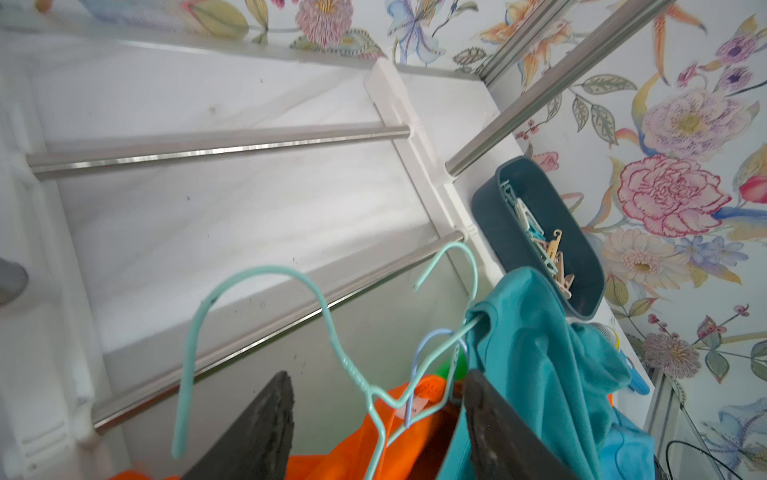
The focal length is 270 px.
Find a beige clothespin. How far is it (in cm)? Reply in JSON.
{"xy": [552, 249], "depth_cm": 46.8}
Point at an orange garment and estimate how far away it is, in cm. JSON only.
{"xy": [411, 461], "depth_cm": 15.3}
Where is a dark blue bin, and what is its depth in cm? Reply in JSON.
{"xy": [520, 171], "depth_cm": 47.7}
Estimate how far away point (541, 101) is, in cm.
25.8
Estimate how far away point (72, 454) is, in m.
0.137
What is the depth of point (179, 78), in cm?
27.8
